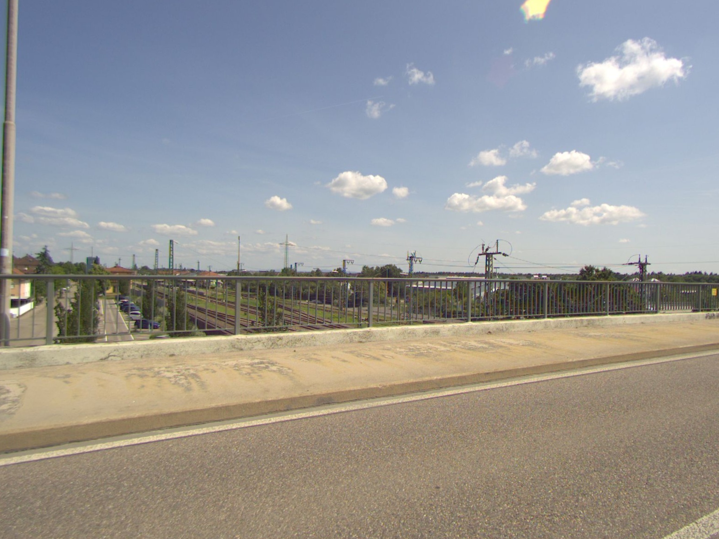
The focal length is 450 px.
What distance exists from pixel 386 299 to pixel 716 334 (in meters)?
7.55

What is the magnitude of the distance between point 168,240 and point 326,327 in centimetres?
5372

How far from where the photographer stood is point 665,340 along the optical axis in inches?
353

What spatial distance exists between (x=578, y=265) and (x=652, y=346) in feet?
244

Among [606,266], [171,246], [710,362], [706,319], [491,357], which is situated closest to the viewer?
[491,357]

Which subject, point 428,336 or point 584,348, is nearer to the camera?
point 584,348

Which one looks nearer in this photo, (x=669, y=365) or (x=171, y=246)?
(x=669, y=365)

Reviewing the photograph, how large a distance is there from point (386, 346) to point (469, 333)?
7.64 feet

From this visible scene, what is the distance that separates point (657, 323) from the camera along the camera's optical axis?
39.4 feet

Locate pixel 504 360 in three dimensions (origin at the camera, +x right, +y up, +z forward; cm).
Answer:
(215, -129, 672)

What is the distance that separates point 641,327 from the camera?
35.8 ft

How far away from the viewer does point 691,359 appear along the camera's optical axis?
791 centimetres

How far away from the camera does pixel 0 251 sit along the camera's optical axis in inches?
232

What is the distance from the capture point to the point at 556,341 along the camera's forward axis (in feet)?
27.8

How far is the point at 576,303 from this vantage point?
11827mm

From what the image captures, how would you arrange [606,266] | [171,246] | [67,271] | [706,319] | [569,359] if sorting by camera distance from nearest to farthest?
[67,271] < [569,359] < [706,319] < [171,246] < [606,266]

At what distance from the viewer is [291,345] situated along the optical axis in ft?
24.1

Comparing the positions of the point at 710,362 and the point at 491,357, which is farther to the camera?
the point at 710,362

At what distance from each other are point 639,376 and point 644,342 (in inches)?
97.7

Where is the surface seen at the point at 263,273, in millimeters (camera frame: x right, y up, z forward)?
(-1580, -67, 7427)

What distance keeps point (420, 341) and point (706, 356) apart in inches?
204

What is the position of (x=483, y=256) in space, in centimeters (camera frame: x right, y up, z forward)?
(939, 94, 3455)

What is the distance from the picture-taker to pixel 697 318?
536 inches
